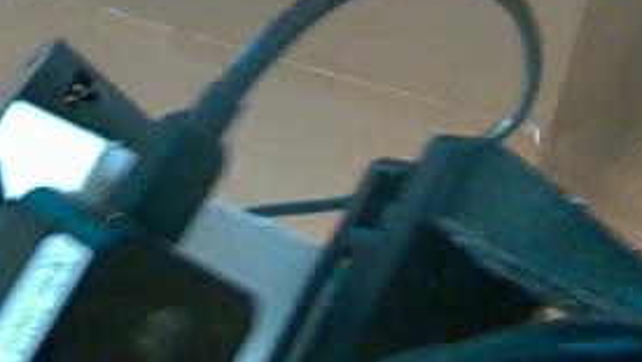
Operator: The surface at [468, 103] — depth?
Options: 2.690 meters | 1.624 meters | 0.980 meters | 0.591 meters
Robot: 0.980 meters
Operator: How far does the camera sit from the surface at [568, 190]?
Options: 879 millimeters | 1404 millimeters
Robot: 879 millimeters
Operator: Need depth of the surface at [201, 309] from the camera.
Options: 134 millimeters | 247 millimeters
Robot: 134 millimeters
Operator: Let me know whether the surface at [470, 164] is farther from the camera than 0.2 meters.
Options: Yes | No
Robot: No
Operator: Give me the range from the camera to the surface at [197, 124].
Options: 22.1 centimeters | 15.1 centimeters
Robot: 15.1 centimeters
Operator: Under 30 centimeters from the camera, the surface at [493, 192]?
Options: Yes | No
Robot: Yes
